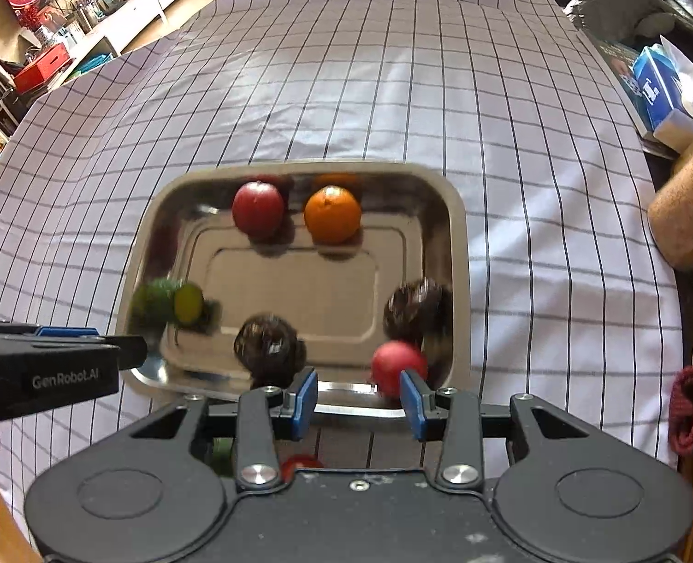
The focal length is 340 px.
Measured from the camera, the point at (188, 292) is 23.7 cm away.
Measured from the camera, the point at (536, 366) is 21.7 cm away.
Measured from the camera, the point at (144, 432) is 6.7 cm away.
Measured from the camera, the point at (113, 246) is 29.6 cm away.
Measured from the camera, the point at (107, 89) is 41.7 cm away.
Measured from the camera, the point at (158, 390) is 20.6 cm away.
